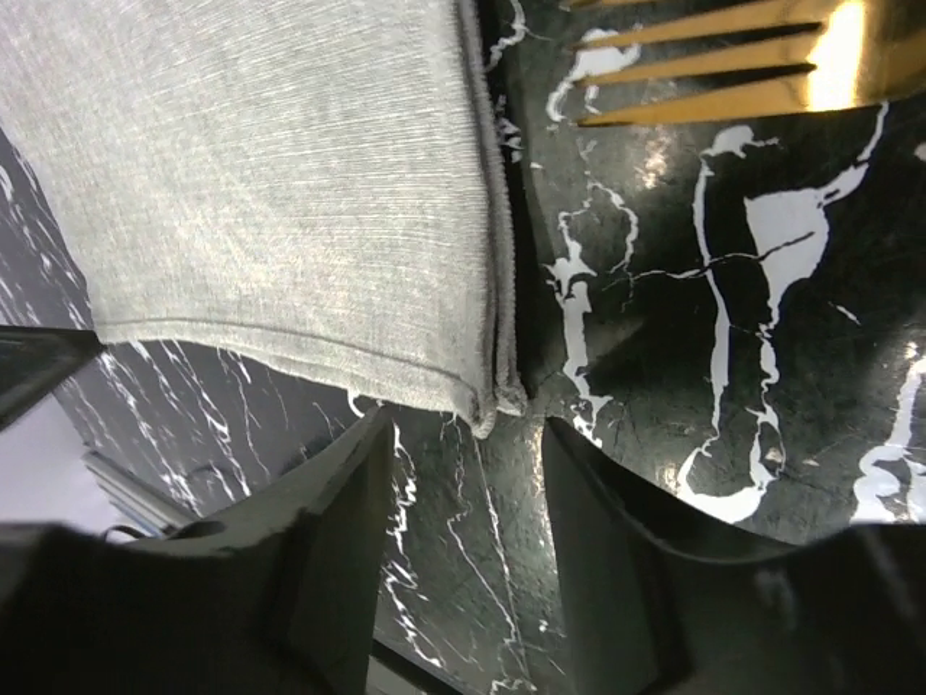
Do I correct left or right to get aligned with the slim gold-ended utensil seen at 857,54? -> Right, judging by the image.
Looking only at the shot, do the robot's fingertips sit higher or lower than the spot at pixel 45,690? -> The robot's fingertips are higher in the shot.
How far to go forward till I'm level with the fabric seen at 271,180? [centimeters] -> Approx. 8.0 centimeters.
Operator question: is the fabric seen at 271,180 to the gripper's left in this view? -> yes
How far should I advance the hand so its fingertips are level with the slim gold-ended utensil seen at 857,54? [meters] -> Close to 0.007 meters.
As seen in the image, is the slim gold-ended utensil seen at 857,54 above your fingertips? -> Yes.
